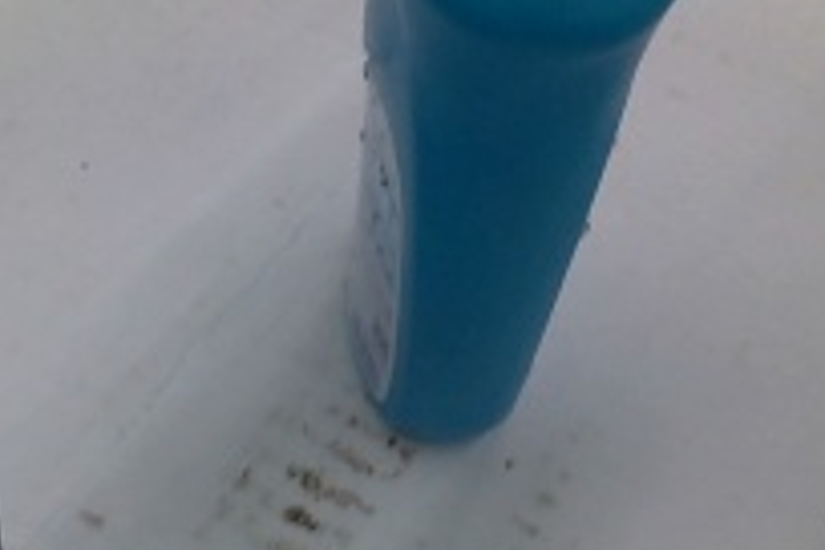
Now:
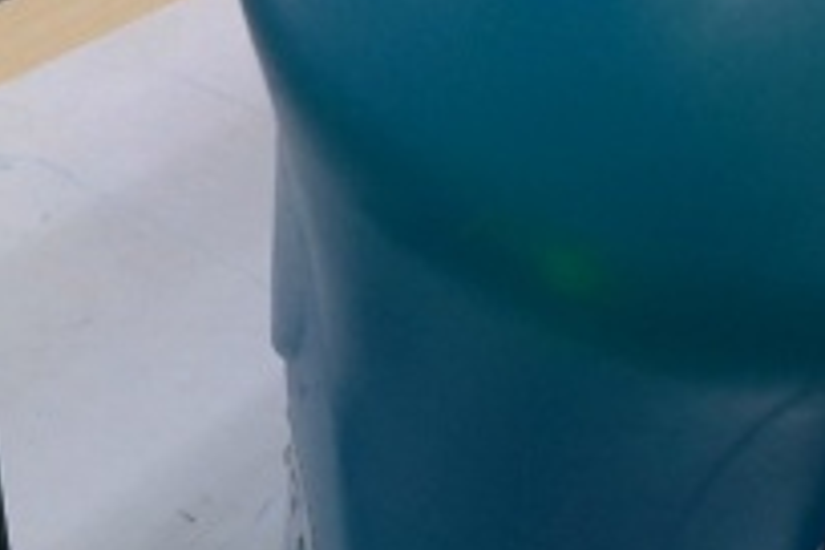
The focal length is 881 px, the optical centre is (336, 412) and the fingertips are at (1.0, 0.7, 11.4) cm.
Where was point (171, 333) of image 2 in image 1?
[251, 68]
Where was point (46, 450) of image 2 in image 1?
[172, 162]
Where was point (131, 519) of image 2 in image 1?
[241, 205]
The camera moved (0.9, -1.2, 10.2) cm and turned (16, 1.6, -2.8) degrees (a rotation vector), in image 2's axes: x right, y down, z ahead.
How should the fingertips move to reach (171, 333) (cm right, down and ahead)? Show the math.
In image 1: (251, 68)
Lens distortion: small
With the camera's turn undone = (251, 68) rotated by (-16, -1.6, 2.8) degrees = (242, 325)
Shift in x = 242 − 171 = 71 px
Pixels from centre = 242 − 336 = -94 px
Depth = (focal length × move right − pixels from centre × move ahead) ÷ shift = (881 × 0.9 − (-94) × 10.2) ÷ 71 = (792.9 − (-958.8)) ÷ 71 = 1751.7 ÷ 71 = 24.7 cm
Right of the camera = (x − centre x) × depth ÷ focal length = (171 − 336) × 24.7 ÷ 881 = -4.6 cm
Down from the camera = (y − centre y) × depth ÷ focal length = (333 − 412) × 24.7 ÷ 881 = -2.2 cm
From the fingertips = (right, down, depth) − fingertips = (-4.6, -2.2, 24.7) − (1.0, 0.7, 11.4) = (-5.6, -2.9, 13.3) cm
Between the fingers? no
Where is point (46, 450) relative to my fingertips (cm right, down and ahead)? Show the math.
In image 1: (172, 162)
Lens distortion: small
With the camera's turn undone = (172, 162) rotated by (-16, -1.6, 2.8) degrees = (159, 406)
Shift in x = 159 − 46 = 113 px
Pixels from centre = 159 − 336 = -177 px
Depth = (focal length × move right − pixels from centre × move ahead) ÷ shift = (881 × 0.9 − (-177) × 10.2) ÷ 113 = (792.9 − (-1805.4)) ÷ 113 = 2598.3 ÷ 113 = 23.0 cm
Right of the camera = (x − centre x) × depth ÷ focal length = (46 − 336) × 23.0 ÷ 881 = -7.6 cm
Down from the camera = (y − centre y) × depth ÷ focal length = (450 − 412) × 23.0 ÷ 881 = 1.0 cm
From the fingertips = (right, down, depth) − fingertips = (-7.6, 1.0, 23.0) − (1.0, 0.7, 11.4) = (-8.6, 0.3, 11.6) cm
Between the fingers? no
